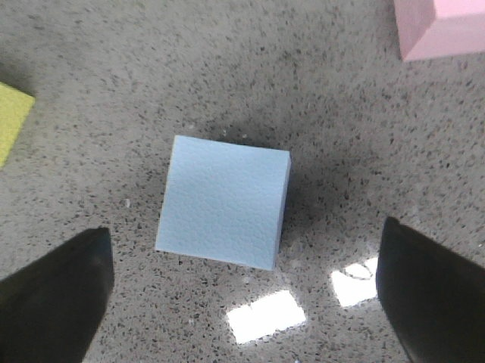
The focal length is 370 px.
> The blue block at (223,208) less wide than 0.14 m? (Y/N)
Y.
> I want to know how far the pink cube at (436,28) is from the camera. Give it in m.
About 0.192 m.
